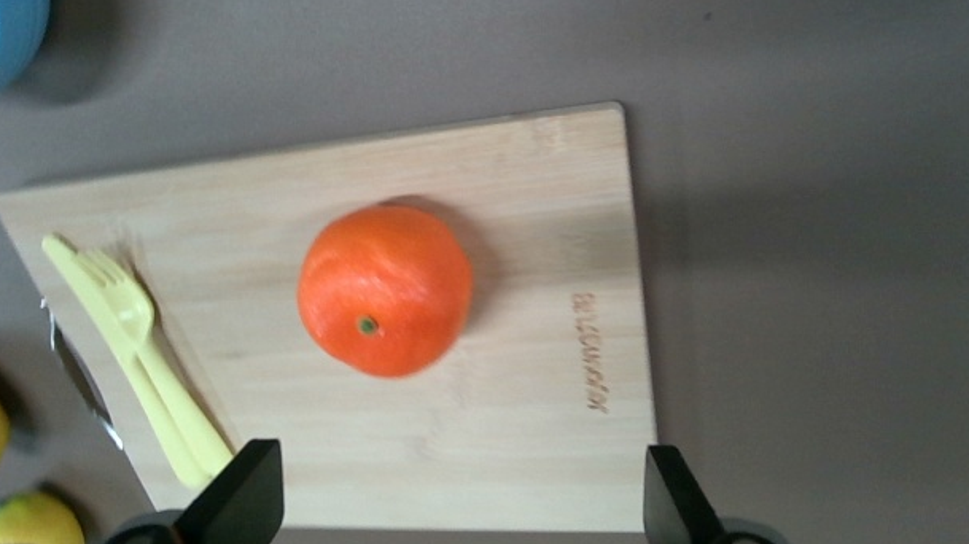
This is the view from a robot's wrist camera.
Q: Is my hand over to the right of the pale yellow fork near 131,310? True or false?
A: True.
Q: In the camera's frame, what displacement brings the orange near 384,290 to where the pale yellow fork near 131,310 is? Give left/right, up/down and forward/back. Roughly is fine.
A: 0.16 m to the left, 0.02 m down, 0.09 m forward.
